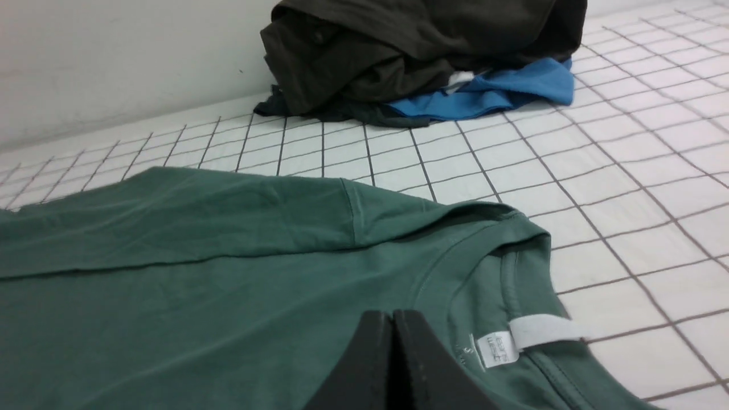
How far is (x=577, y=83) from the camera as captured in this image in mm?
596

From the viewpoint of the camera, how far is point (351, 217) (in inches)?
16.50

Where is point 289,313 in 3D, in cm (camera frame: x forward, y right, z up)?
(35.0, -5.1, -7.0)

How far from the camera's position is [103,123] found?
796 millimetres

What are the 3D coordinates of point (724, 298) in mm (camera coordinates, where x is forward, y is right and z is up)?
(304, 212, -52)

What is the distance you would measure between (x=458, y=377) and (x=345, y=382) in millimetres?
17

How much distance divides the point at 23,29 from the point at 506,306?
2.404ft

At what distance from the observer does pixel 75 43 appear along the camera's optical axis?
71.8cm

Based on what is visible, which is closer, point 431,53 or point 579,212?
point 579,212

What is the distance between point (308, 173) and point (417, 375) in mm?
471

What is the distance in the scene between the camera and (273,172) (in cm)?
56.1

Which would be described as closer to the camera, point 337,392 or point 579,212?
point 337,392

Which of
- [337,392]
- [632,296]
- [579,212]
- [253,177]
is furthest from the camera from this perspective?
[253,177]

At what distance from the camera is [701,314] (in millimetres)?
298

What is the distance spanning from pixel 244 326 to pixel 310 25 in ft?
1.276

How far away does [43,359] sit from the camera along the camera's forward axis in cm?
36.0

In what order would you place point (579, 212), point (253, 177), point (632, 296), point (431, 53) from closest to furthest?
point (632, 296) < point (579, 212) < point (253, 177) < point (431, 53)

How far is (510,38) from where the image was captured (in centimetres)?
58.3

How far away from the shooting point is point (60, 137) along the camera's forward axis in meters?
0.798

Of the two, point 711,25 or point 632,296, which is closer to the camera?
point 632,296

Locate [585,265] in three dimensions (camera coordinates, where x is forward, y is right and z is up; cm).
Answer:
(34.9, 14.9, -3.7)

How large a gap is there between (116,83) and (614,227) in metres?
0.697

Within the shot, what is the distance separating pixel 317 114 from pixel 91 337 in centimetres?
39.2
